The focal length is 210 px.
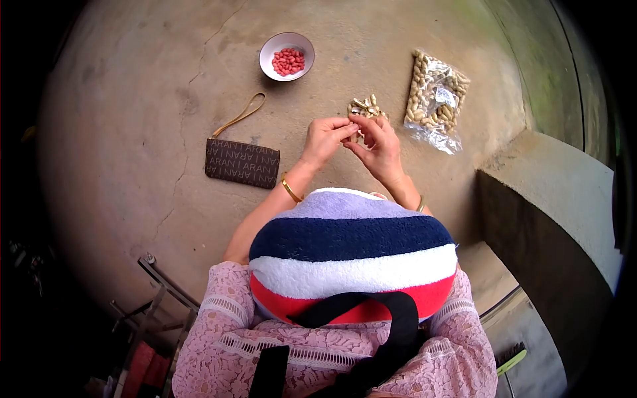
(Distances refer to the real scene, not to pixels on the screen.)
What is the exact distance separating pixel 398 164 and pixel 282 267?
0.252m

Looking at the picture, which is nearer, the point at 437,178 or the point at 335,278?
the point at 335,278

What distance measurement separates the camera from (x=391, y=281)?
16.0 cm

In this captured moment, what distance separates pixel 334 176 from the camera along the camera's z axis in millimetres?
521

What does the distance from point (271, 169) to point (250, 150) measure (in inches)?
2.86

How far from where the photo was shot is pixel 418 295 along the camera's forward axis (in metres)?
0.155

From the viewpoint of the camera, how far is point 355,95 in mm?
427

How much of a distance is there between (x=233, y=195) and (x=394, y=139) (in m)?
0.435

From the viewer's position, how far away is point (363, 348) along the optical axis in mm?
174

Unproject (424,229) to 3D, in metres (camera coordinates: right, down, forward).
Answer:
(0.108, 0.029, 0.182)

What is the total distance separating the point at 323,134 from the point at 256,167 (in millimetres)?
245

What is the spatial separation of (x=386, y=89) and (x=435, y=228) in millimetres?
384

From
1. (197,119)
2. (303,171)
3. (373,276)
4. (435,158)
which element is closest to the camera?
(373,276)

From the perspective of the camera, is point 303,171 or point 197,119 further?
point 197,119

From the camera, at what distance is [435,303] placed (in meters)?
0.164

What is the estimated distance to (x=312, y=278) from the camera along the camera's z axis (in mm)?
163

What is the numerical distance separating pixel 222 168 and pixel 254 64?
0.896 feet

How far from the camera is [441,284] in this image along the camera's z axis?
160mm

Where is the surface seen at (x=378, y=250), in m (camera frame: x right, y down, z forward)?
(0.054, 0.044, 0.171)

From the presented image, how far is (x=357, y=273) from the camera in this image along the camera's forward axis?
16.3 centimetres

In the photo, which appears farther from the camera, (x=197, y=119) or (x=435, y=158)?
(x=435, y=158)

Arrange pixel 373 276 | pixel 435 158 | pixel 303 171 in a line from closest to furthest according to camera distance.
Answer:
pixel 373 276 → pixel 303 171 → pixel 435 158

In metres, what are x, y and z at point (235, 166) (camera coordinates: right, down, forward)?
(-0.205, -0.086, 0.480)
